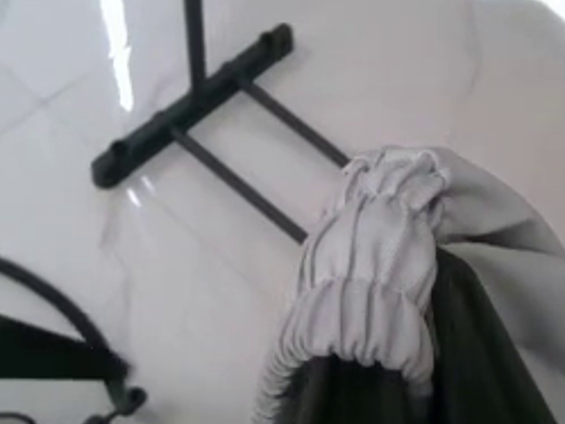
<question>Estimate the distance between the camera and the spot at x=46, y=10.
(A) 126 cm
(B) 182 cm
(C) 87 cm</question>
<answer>A</answer>
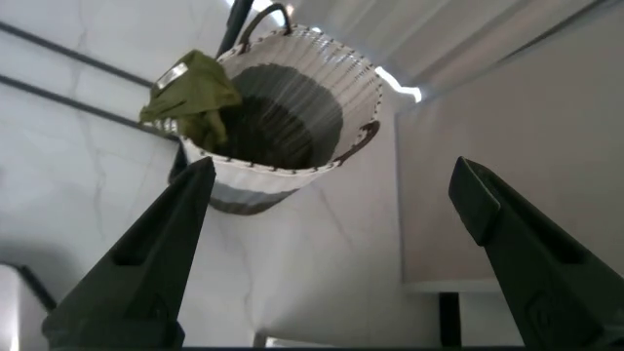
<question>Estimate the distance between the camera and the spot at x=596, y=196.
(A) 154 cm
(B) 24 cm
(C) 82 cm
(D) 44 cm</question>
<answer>C</answer>
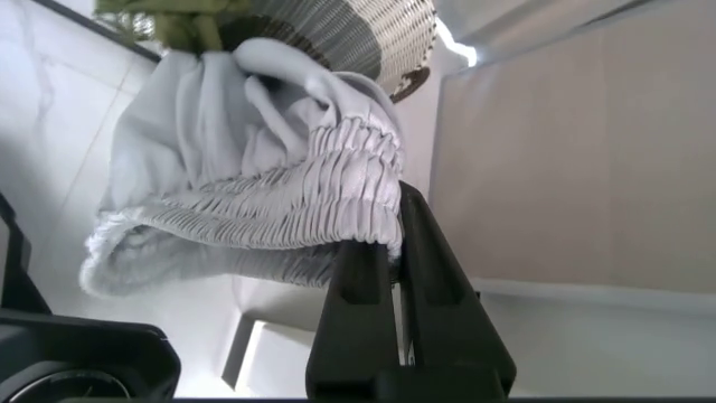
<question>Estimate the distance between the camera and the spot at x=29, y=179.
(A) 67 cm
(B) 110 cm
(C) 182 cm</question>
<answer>A</answer>
